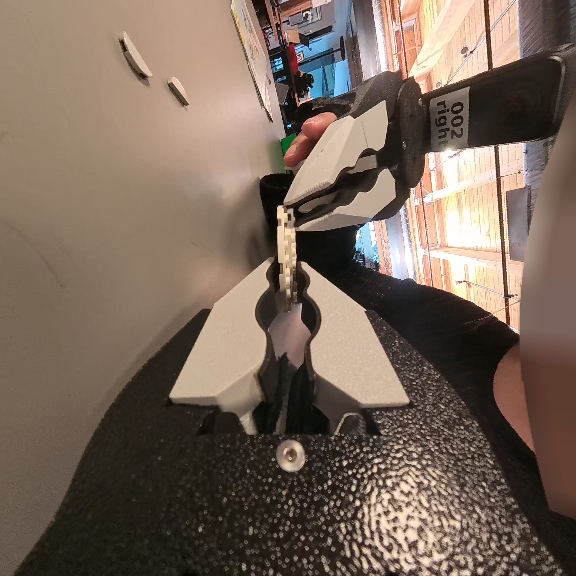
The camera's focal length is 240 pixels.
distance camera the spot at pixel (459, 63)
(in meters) 3.909m.
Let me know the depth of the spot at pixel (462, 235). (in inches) 186.9in.
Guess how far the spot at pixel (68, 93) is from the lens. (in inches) 3.0in.
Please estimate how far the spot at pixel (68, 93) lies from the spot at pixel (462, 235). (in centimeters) 591.9cm.
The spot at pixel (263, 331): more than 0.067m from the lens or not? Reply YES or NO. YES.
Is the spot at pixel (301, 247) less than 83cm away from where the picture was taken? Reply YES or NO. YES.
